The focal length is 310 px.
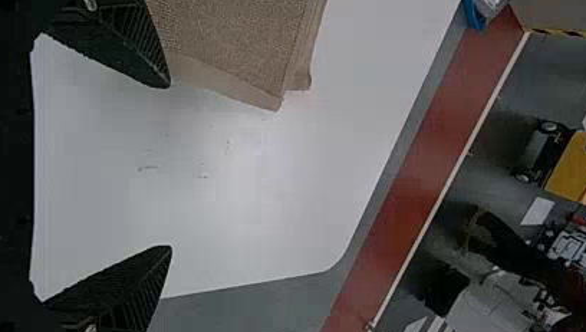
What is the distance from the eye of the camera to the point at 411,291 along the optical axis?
329.8 cm

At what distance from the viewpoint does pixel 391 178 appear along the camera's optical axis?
2096 mm

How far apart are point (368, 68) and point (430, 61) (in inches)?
4.66

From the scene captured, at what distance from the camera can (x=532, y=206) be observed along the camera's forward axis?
5289 mm

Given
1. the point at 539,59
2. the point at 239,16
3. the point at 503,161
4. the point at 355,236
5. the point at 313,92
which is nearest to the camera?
the point at 239,16

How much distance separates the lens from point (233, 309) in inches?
66.19

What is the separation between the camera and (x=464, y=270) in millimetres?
4312

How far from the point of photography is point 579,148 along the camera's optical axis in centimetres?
328.1

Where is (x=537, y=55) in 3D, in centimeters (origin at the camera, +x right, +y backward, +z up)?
(219.6, -275.6, 99.3)

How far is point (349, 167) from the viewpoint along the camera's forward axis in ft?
1.317

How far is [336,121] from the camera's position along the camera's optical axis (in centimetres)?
35.3

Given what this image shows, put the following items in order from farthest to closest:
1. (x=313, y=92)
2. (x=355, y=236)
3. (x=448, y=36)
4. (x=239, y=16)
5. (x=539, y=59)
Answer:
(x=539, y=59)
(x=355, y=236)
(x=448, y=36)
(x=313, y=92)
(x=239, y=16)

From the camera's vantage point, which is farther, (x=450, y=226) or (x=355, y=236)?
(x=450, y=226)

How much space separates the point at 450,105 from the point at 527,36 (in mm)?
1059

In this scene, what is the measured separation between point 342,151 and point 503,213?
4.907 meters

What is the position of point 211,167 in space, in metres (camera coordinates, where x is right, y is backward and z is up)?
(-0.073, -0.281, -0.001)

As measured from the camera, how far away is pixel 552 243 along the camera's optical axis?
7192mm

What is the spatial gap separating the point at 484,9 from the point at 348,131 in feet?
6.101

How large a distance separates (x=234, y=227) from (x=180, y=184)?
0.084 metres

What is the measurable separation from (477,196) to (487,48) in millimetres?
1773

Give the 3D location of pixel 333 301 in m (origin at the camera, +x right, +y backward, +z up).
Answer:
(0.308, -2.341, -1.016)

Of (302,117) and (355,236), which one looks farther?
(355,236)

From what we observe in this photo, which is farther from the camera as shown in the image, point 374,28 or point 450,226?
point 450,226
